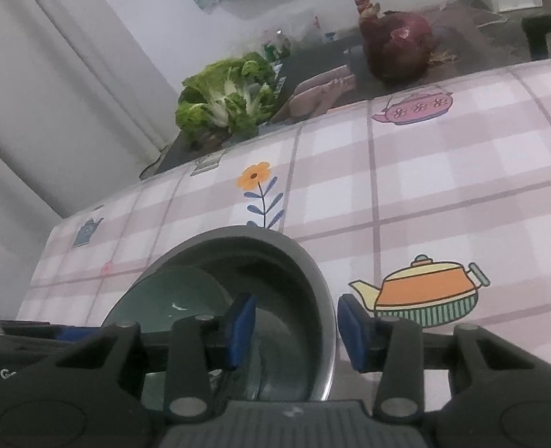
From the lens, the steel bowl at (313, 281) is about 15.5 centimeters away.
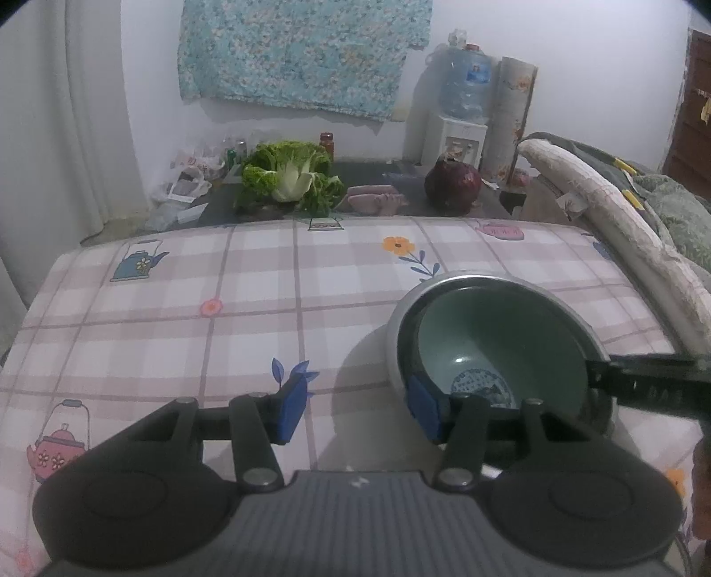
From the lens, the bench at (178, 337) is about 24.0 centimeters away.
